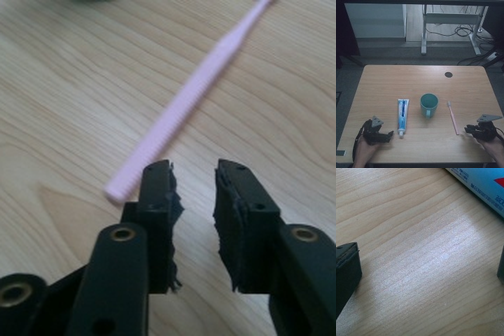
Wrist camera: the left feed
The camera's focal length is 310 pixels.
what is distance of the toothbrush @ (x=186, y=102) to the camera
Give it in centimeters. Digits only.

16.6

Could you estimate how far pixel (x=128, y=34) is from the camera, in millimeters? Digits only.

198

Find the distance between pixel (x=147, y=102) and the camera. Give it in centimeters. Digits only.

17.1

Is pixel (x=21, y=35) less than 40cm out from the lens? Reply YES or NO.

YES

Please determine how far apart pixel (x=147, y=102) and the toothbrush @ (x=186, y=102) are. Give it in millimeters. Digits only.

22

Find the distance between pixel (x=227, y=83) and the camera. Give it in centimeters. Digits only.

17.0

